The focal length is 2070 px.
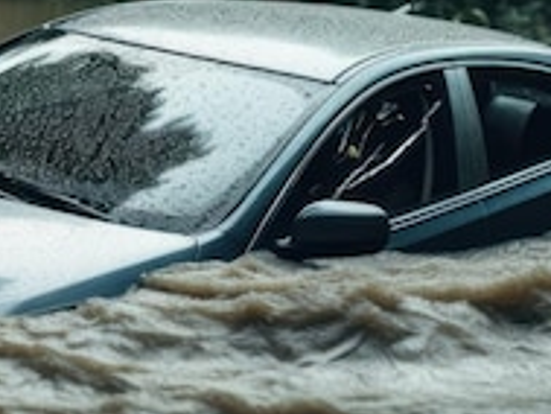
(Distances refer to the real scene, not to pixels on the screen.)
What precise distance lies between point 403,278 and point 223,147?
717mm

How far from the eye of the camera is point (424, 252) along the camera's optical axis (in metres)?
6.71

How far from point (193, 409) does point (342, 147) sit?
1.26 m

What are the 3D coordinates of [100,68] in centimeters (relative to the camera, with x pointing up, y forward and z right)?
(47, 702, -60)

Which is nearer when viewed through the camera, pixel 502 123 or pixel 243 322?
pixel 243 322

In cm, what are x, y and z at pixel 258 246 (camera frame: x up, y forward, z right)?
(-12, 619, -5)

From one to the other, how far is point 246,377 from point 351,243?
500 mm

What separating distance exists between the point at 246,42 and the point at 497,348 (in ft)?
4.57

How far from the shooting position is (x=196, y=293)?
5.97 m

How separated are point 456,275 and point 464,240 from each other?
0.61ft

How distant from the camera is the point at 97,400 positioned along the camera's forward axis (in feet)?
18.5

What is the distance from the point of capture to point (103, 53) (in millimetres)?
7132

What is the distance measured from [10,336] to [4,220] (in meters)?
0.51

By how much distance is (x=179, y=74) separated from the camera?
688cm

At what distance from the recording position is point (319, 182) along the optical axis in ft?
21.4

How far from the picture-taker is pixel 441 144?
699 centimetres

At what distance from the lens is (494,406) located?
5997mm

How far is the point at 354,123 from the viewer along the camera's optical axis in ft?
22.0

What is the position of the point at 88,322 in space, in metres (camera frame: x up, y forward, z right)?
(-0.32, 5.76, -0.52)
